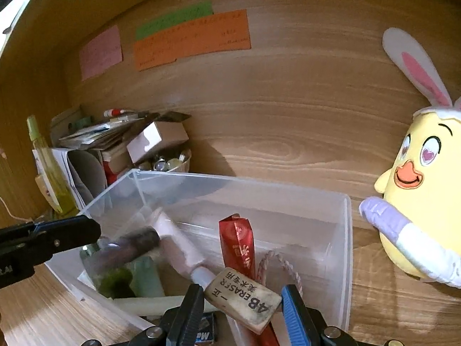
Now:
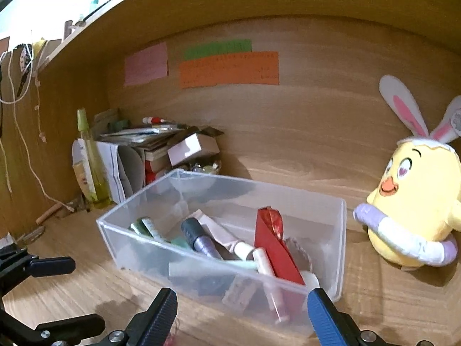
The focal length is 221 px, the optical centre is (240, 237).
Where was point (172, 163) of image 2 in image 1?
[133, 160]
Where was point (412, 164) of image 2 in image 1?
[441, 145]
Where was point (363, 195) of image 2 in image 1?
[369, 180]
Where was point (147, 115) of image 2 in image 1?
[107, 108]
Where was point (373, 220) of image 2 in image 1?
[389, 226]
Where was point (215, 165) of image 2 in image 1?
[182, 156]
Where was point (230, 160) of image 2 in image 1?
[202, 147]
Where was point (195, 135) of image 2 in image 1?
[154, 125]
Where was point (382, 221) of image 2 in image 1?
[403, 229]
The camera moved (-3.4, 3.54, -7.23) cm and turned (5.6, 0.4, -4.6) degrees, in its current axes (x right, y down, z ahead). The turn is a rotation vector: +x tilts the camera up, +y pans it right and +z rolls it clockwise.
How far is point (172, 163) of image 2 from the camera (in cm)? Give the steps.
Match in image 1: (133, 160)
Lens distortion: too large to triangulate
Depth by eye ≈ 38.6 cm
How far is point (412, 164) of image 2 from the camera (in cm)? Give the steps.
Match in image 1: (441, 145)
Lens distortion: too large to triangulate
Depth by eye ≈ 19.1 cm
